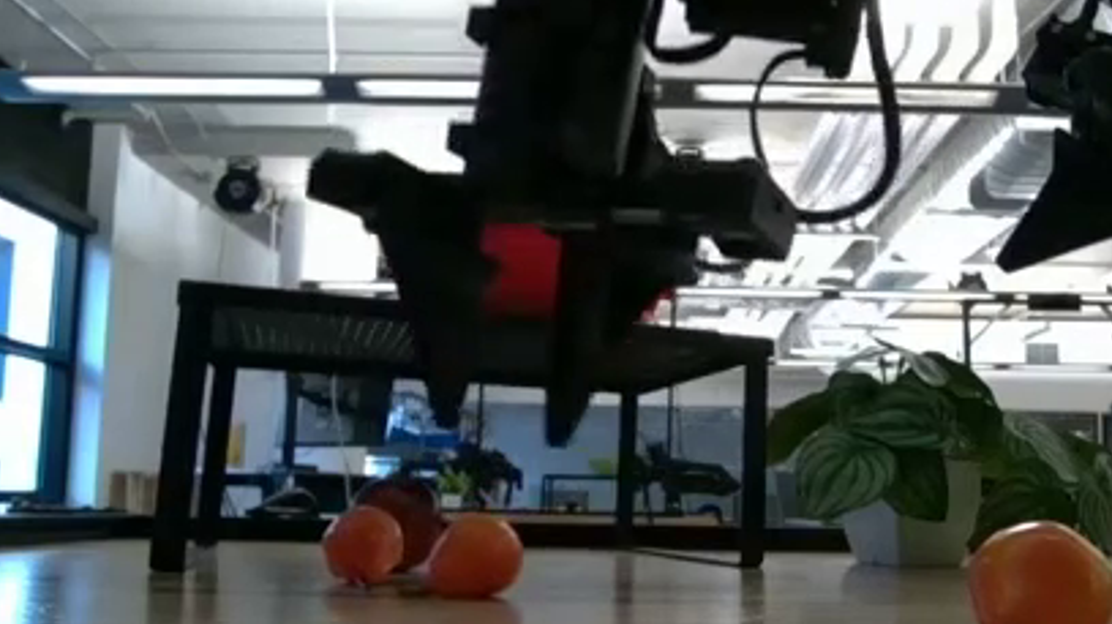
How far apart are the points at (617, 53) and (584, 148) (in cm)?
3.6
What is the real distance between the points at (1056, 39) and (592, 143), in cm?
32.9
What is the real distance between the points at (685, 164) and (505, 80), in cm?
7.8
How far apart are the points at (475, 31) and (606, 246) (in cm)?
9.9
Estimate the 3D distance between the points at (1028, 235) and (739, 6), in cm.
28.2
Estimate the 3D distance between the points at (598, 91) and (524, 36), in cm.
3.0
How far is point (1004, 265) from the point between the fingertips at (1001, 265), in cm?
0.5
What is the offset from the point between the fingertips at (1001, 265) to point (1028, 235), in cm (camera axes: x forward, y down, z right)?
-1.5, -1.5, 1.0
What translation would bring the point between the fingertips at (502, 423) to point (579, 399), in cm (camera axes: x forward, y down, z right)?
-1.4, -0.9, 2.9
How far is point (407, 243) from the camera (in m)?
0.316
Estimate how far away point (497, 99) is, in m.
0.302
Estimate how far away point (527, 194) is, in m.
0.322
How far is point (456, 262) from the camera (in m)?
0.333
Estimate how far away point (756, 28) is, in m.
0.319
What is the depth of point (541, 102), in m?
0.297
